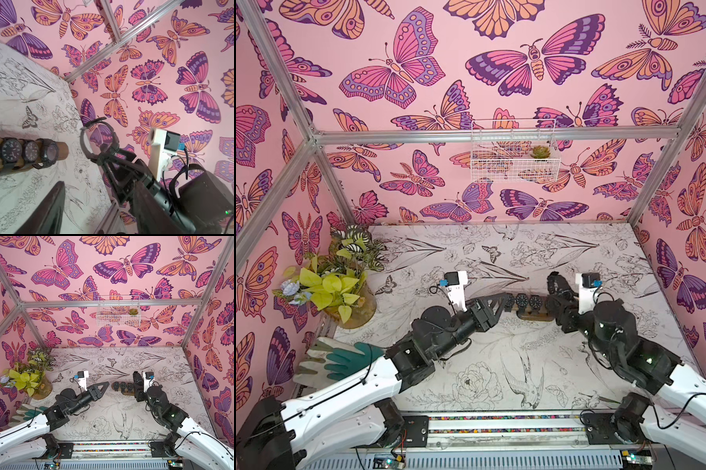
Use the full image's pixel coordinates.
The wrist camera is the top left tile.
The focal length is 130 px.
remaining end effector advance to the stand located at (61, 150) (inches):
9.3
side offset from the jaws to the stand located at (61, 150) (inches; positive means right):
-4.4
